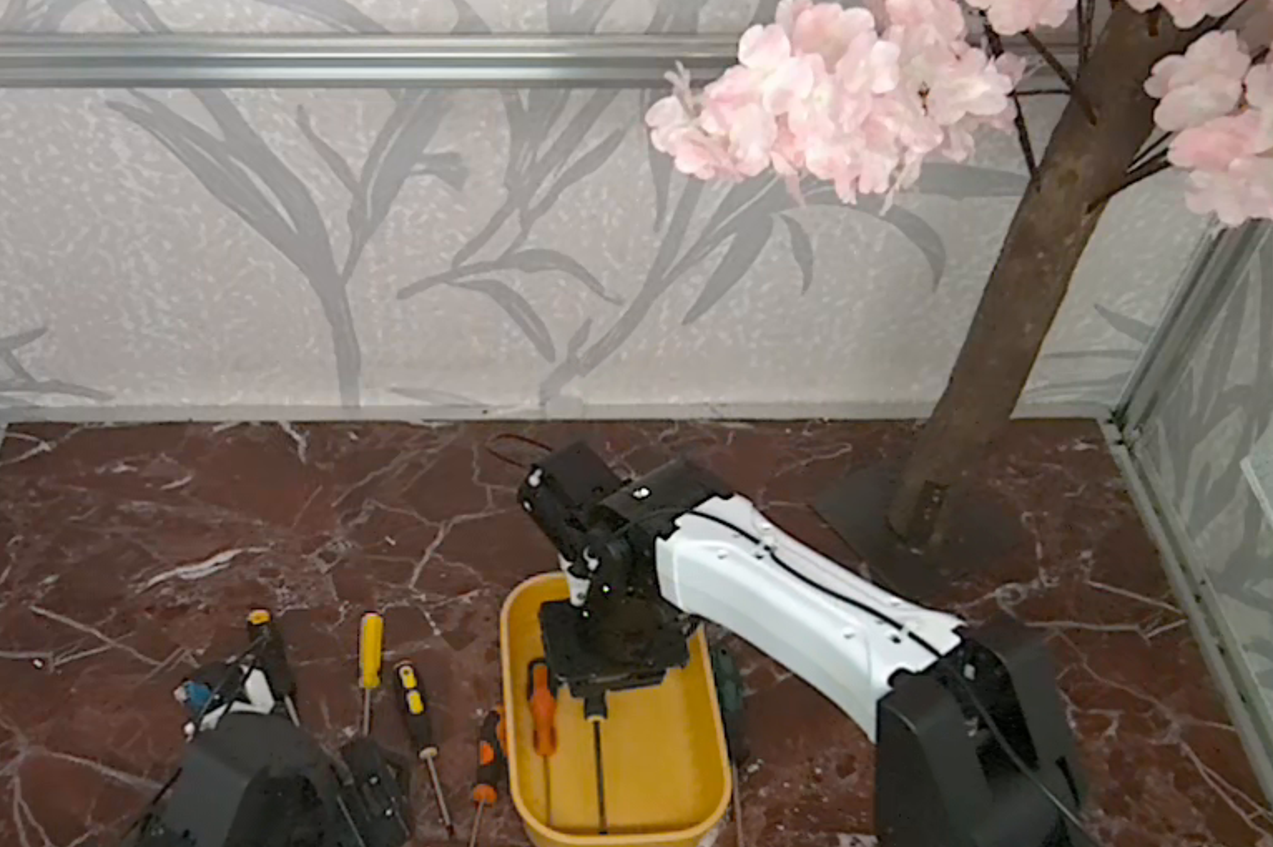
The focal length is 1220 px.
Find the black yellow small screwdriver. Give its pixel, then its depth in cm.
(416, 696), 100.2 cm
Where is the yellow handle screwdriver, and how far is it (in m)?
(371, 636), 1.045 m
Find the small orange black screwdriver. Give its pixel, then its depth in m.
(491, 731), 0.982 m
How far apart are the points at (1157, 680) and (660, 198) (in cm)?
59.3
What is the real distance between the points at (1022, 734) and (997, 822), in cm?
4.5
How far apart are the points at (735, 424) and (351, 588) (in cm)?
42.4
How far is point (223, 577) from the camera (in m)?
1.112
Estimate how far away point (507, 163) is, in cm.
105.7
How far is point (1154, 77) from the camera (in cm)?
68.1
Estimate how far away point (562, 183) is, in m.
1.075
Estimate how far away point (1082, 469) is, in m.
1.201
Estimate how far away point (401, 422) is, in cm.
123.0
